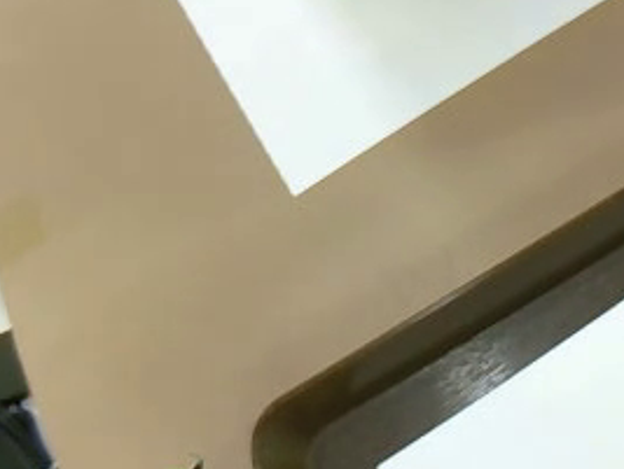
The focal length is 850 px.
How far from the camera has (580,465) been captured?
0.391 meters

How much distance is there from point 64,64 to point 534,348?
0.403 m

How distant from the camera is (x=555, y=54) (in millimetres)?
481

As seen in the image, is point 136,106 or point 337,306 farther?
point 136,106

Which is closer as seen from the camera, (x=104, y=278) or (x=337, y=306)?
(x=337, y=306)

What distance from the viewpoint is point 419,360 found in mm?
439

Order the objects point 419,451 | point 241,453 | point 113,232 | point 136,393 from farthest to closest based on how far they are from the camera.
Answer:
point 113,232
point 136,393
point 241,453
point 419,451

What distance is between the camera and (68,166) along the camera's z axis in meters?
0.573

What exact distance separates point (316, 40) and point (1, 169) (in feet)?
0.823

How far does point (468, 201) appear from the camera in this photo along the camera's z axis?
466mm

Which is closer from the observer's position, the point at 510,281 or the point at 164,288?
the point at 510,281

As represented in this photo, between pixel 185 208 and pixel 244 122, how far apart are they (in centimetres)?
6.6

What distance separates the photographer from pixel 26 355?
0.530 m

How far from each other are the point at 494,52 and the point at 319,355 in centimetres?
21.0

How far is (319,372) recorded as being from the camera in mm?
448

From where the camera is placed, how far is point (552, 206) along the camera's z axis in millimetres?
450

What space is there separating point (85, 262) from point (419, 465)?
0.256 metres

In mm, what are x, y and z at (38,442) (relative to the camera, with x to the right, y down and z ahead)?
(-228, 168, 659)

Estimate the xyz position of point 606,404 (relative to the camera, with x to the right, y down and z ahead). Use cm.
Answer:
(14.5, 8.6, 39.7)

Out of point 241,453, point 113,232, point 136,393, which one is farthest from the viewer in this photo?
point 113,232

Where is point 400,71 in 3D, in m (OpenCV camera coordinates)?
(0.053, -0.101, 0.512)

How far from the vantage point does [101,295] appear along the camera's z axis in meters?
0.526

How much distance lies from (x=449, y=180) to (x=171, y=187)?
0.588 feet
